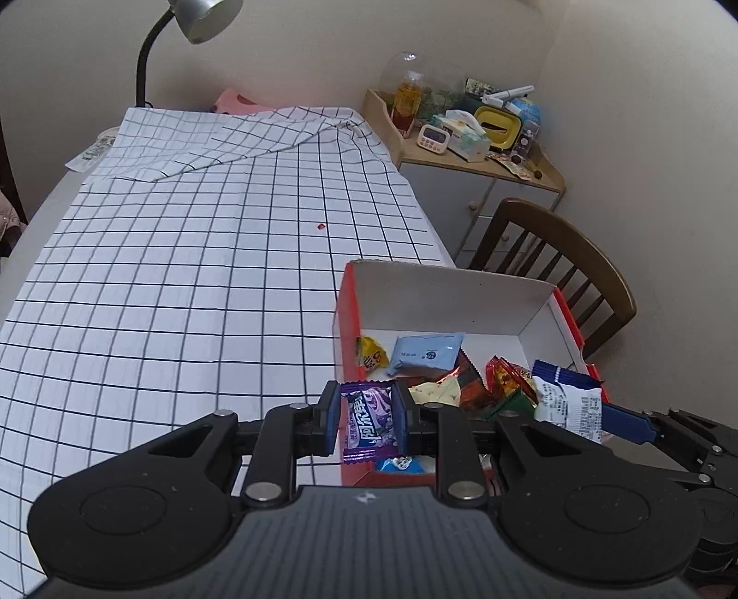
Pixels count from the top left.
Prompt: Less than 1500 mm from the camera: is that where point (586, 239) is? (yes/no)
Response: Yes.

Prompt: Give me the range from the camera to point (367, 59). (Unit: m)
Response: 0.822 m.

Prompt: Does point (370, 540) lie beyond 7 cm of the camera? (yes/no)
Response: No.

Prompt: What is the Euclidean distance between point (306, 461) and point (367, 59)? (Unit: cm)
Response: 101.7 cm.

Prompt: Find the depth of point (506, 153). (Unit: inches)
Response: 38.7 in.

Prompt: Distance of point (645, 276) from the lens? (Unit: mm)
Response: 705 mm.

